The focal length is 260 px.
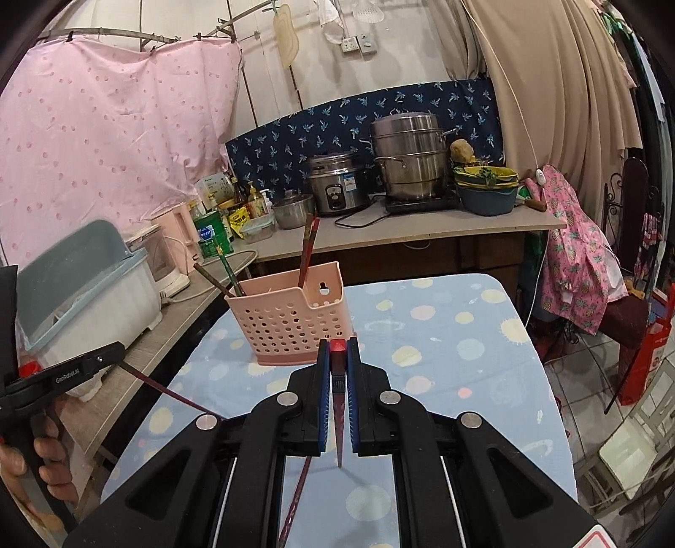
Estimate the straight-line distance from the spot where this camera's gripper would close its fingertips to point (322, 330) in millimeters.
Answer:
276

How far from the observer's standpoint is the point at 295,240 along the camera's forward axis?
0.92m

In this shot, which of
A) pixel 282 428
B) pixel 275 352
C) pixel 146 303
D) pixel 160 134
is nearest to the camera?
pixel 282 428

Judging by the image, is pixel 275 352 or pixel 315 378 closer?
pixel 315 378

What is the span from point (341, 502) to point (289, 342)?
0.26 m

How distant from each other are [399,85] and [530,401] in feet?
4.59

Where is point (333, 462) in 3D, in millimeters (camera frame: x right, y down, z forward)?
(-8, 217, 263)

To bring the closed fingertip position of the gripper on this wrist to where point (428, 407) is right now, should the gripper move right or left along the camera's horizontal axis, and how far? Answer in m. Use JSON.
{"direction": "right", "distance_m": 0.114}

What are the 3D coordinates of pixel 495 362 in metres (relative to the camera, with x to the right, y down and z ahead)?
(0.230, 0.117, 0.323)

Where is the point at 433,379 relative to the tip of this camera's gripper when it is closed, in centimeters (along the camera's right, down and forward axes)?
(13.2, 9.9, 20.6)

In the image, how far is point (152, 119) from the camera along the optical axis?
0.73 metres

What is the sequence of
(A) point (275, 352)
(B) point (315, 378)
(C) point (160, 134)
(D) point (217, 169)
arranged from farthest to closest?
(D) point (217, 169) → (C) point (160, 134) → (A) point (275, 352) → (B) point (315, 378)

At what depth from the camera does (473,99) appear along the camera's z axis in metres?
0.86

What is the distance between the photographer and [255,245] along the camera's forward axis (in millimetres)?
995

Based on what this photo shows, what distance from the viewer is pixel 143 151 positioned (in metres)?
0.71

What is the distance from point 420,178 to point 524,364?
735 millimetres

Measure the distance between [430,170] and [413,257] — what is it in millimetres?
323

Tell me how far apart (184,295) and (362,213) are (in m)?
0.74

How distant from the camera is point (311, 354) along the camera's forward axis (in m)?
0.42

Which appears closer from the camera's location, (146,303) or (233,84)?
(146,303)

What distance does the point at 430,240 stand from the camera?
2.677ft

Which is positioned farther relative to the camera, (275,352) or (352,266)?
(352,266)

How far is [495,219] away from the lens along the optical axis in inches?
28.51

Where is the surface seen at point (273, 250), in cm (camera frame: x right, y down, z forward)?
(-23.1, -11.6, 89.3)

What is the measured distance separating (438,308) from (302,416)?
1.457 feet

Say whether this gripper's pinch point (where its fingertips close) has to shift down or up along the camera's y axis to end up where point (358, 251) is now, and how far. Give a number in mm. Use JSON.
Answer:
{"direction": "up", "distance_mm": 144}

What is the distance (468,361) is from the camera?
0.34 m
